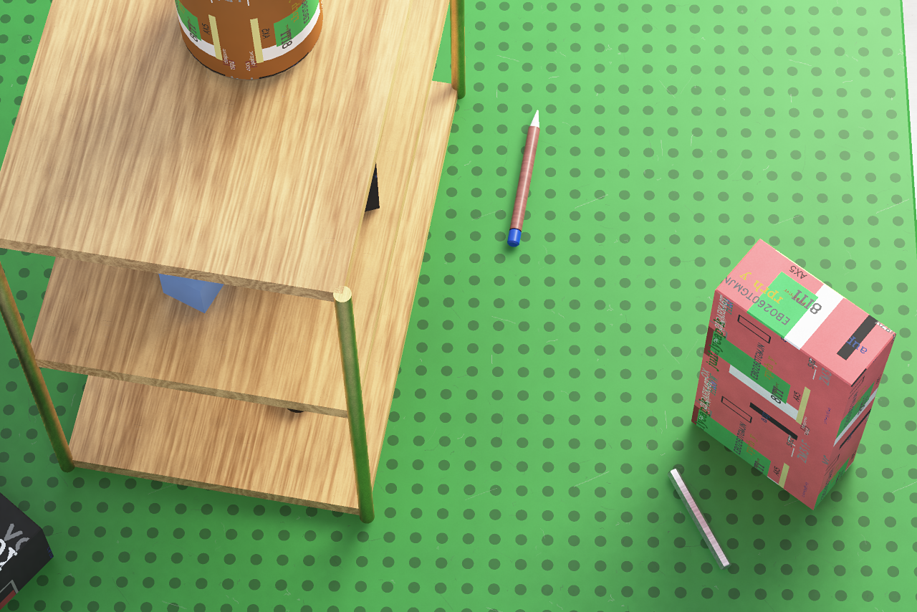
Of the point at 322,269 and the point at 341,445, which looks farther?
the point at 341,445

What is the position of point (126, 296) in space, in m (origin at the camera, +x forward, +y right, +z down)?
(1.397, -0.184, -0.005)

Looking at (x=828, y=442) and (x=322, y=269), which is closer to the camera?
(x=322, y=269)

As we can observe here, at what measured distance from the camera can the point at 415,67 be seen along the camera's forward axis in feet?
4.80

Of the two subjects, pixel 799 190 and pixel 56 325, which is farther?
pixel 799 190

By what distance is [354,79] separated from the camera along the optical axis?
129.3 centimetres

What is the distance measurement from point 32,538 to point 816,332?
0.46 metres

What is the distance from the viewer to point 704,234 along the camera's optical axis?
158.3cm

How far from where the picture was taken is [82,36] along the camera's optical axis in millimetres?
1306

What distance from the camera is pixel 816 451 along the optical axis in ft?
4.71

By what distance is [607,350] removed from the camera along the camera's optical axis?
154.8 cm

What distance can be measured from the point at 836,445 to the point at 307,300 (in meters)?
0.31

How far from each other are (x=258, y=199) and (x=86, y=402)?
1.020ft

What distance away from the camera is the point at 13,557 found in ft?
4.74

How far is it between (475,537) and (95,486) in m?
0.23

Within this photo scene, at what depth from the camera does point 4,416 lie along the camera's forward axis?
153.2 centimetres

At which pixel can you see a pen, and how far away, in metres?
(524, 183), 1.592 metres

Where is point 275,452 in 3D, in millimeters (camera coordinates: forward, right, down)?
(1508, -109, 88)
